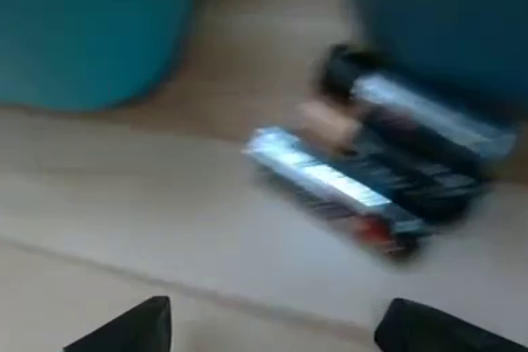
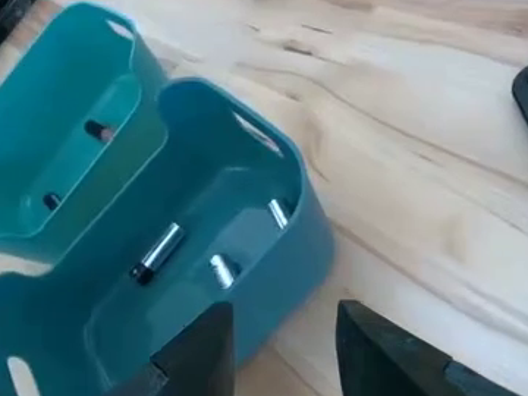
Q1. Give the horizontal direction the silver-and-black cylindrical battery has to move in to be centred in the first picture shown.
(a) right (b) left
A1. (b)

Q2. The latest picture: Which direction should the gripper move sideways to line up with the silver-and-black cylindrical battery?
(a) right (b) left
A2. (b)

